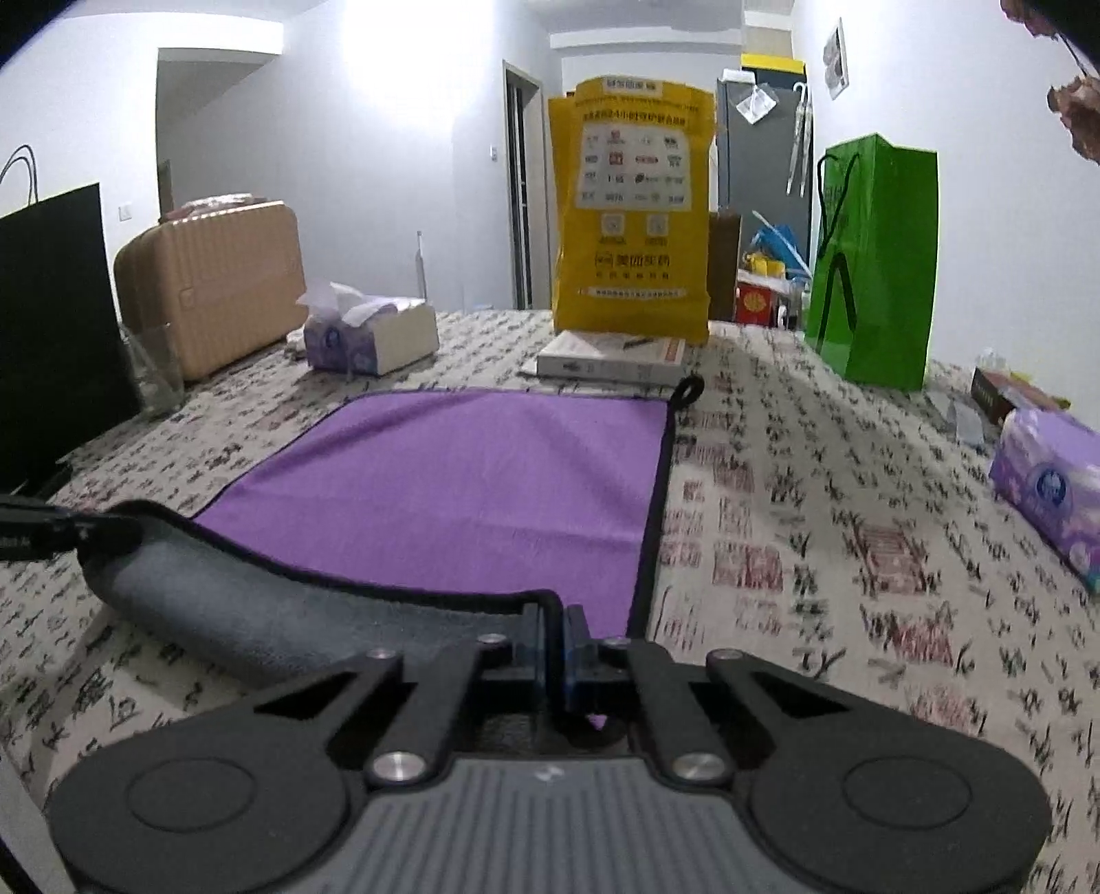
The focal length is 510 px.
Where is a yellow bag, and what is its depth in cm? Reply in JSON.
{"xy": [632, 141], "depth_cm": 41.1}
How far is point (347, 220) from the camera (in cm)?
265.7
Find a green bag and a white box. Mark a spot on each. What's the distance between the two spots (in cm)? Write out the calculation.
Green bag: pixel (868, 327), depth ≈ 42.6 cm
White box: pixel (575, 355), depth ≈ 45.0 cm
Gap in the image plane ≈ 30.2 cm
Depth gap = 45.0 − 42.6 = 2.4 cm
Straight-line distance = √(gap in the image plane² + depth gap²) = √(30.2² + 2.4²) = 30.3 cm
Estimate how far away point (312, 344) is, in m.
0.526
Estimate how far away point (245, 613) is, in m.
0.163
